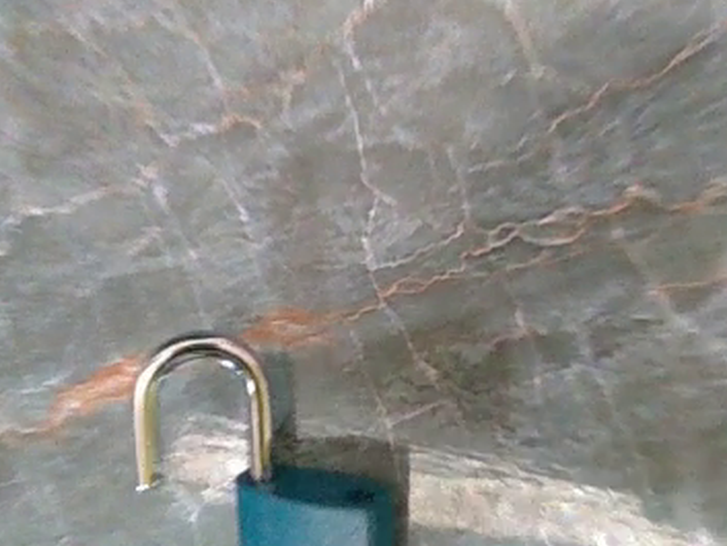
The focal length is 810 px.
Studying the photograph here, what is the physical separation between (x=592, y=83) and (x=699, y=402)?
45 millimetres

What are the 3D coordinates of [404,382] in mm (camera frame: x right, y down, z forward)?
(6, 16, 120)

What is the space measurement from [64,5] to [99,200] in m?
0.03

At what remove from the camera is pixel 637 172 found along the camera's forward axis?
105 mm

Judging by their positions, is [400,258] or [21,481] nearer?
[400,258]

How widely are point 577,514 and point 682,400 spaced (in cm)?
2.3

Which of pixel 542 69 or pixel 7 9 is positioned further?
pixel 7 9

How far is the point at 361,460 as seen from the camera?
12.5 cm

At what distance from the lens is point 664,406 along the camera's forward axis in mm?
110

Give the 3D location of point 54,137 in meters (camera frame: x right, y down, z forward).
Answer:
(-0.049, -0.022, 0.129)

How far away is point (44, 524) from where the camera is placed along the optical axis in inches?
5.76

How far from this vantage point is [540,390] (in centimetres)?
11.4

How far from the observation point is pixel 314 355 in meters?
0.12

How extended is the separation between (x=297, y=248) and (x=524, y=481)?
0.05 meters

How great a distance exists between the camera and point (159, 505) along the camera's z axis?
13.8cm

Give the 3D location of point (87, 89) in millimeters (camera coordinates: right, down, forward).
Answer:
(-43, -28, 125)

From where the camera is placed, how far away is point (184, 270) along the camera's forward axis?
12.7 centimetres

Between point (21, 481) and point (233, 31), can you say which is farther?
point (21, 481)

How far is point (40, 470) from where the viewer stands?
14.4 cm

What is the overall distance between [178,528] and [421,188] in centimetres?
7.3

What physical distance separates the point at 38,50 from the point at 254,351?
0.06 meters
